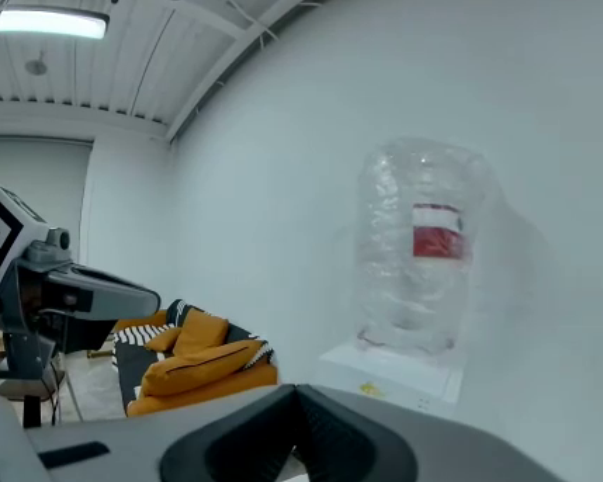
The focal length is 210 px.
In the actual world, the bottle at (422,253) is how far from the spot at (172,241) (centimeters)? around 257.6 cm
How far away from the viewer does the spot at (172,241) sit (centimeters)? around 227.3 cm
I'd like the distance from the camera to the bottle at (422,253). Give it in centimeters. around 36.1 cm
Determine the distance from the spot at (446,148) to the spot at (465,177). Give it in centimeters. around 7.3 cm
